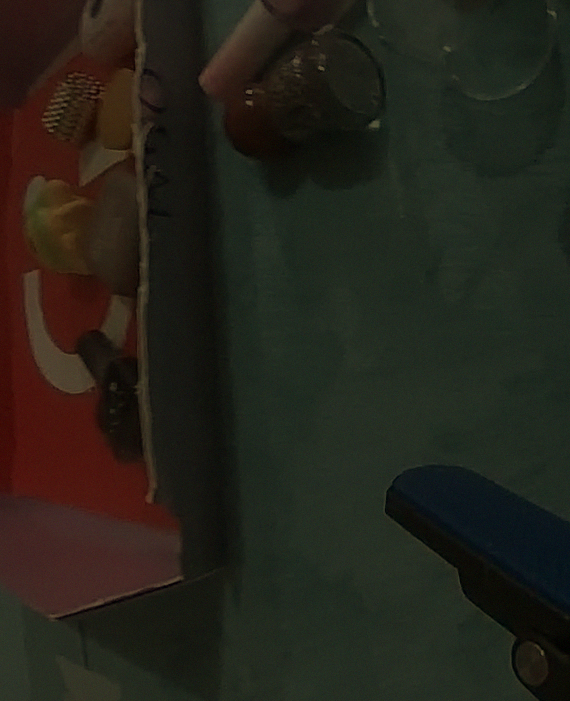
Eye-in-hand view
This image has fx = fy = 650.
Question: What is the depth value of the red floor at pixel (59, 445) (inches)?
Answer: Around 13.2 inches.

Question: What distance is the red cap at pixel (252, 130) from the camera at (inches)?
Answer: Around 7.8 inches.

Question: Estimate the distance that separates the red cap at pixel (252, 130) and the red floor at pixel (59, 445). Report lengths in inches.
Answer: Around 8.5 inches.

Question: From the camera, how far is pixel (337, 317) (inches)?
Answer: Around 7.8 inches.

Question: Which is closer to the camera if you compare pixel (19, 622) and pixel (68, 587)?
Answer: Pixel (68, 587).

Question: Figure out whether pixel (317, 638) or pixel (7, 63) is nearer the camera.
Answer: Pixel (317, 638).

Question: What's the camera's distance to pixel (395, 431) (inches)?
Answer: Around 7.1 inches.

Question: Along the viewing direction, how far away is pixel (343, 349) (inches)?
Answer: Around 7.7 inches.

